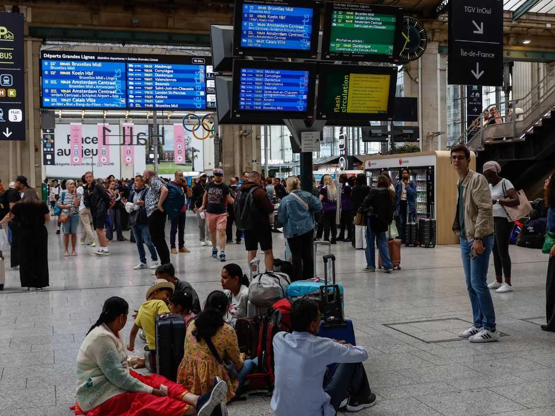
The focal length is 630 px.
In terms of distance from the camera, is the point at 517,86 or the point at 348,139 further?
the point at 348,139

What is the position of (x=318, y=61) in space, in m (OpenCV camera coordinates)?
(0.50, -1.79, 7.73)

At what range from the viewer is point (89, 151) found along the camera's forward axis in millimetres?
49742

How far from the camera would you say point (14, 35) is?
17084mm

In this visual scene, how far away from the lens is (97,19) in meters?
20.8

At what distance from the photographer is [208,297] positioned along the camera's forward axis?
16.5 ft

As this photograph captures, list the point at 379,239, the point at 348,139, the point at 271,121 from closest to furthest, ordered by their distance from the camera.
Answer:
the point at 271,121
the point at 379,239
the point at 348,139

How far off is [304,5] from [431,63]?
17873 millimetres

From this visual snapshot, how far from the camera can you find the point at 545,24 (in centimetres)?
2643

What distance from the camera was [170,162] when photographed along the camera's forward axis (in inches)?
2171

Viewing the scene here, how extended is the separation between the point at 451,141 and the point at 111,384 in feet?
127

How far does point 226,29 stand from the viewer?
7382 mm

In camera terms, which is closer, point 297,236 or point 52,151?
point 297,236

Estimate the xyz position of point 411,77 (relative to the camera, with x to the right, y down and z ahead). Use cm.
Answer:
(512, -501, 2420)

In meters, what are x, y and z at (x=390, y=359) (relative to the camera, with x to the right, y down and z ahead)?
(0.99, 1.32, 5.50)

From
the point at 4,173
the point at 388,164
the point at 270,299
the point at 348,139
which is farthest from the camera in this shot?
the point at 348,139

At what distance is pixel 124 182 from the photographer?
33759 millimetres

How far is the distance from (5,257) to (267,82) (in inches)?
360

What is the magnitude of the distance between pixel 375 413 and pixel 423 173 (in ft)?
40.6

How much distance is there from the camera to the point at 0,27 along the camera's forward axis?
17.0 meters

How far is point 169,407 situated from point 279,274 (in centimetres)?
190

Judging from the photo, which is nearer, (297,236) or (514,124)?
(297,236)

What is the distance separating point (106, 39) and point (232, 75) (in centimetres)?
1515
